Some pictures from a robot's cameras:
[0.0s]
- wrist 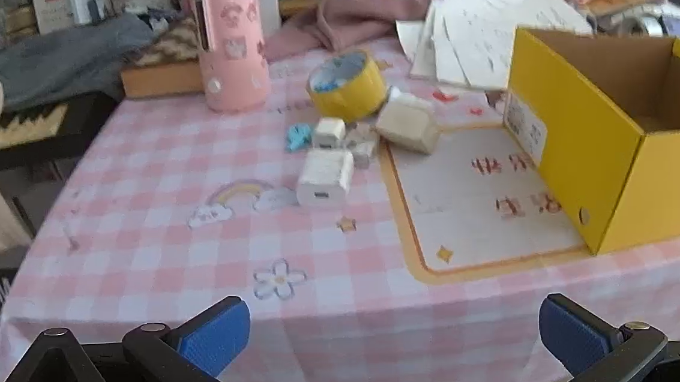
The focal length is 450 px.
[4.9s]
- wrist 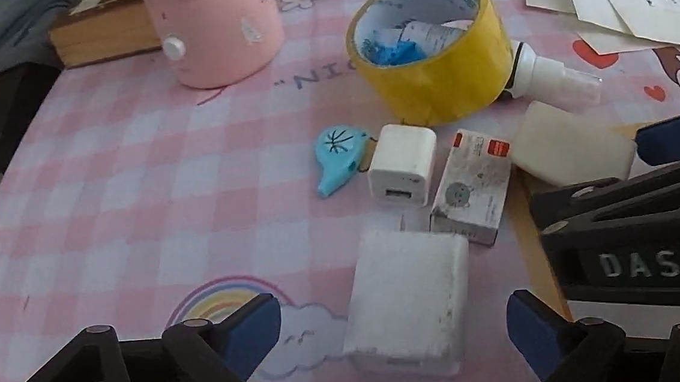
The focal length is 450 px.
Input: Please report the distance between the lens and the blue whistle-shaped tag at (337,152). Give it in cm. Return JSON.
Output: {"result_cm": 22.5}
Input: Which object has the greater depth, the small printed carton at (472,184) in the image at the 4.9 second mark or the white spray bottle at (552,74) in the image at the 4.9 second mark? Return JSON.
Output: {"result": "white spray bottle"}
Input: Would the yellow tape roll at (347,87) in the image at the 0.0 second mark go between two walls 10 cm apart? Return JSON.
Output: {"result": true}
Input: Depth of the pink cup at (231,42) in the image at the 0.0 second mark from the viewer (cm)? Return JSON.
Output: {"result_cm": 46.9}
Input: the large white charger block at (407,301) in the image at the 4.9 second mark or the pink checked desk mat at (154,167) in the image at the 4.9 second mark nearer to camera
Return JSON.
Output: {"result": "large white charger block"}
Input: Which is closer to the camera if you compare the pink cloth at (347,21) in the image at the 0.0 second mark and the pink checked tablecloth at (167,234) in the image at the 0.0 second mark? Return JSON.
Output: {"result": "pink checked tablecloth"}
